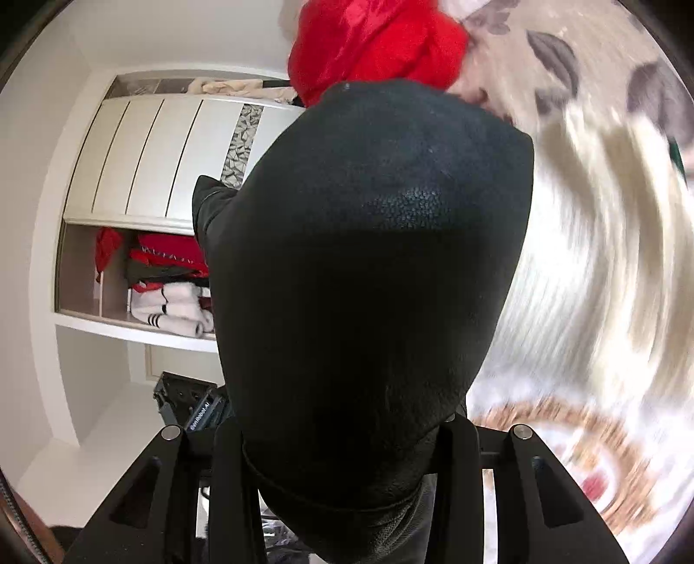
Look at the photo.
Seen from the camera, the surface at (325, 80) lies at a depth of 600 millimetres.
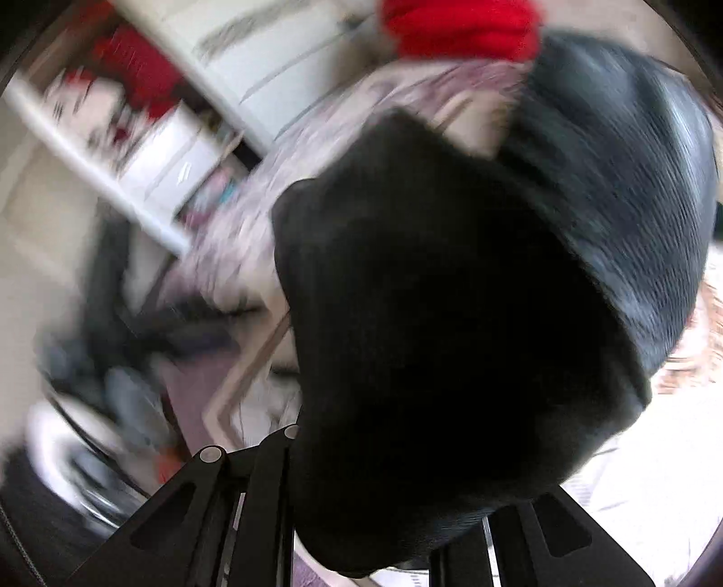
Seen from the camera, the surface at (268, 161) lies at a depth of 510 millimetres.
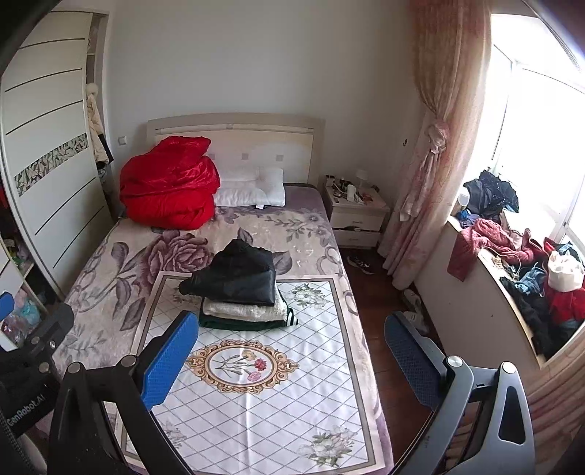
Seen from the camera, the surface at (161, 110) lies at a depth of 1326 millimetres.
